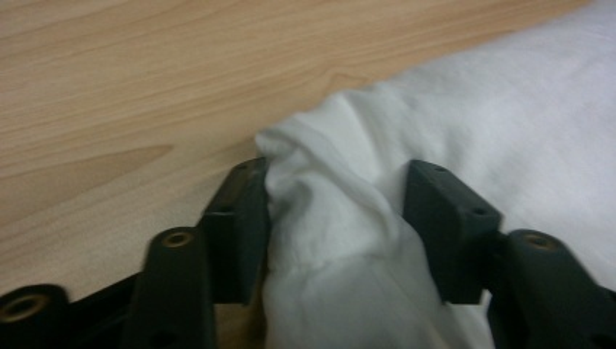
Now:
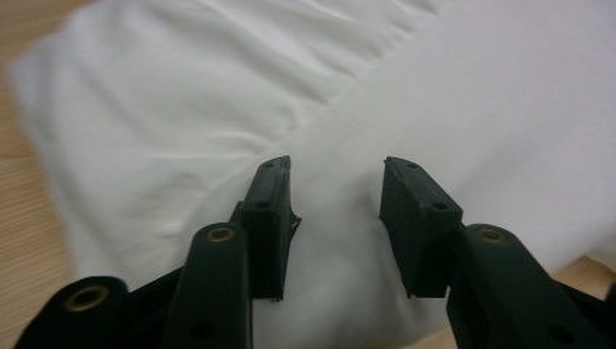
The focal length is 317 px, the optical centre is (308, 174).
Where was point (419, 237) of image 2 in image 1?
on the gripper
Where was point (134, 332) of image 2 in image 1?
on the gripper
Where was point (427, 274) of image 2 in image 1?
on the gripper
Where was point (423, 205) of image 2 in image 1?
on the gripper
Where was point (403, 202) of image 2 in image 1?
on the gripper
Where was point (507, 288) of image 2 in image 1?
on the gripper
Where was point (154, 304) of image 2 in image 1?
on the gripper
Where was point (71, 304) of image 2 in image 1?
on the gripper
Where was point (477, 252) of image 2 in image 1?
on the gripper
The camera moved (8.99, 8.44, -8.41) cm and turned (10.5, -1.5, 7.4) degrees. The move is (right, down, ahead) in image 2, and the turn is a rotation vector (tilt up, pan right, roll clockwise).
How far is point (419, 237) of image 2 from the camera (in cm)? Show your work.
Match in image 1: it moves with the camera, so can't triangulate
Depth by eye ≈ 7.7 cm
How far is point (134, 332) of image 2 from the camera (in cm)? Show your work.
Match in image 1: it moves with the camera, so can't triangulate
Depth by eye ≈ 5.9 cm
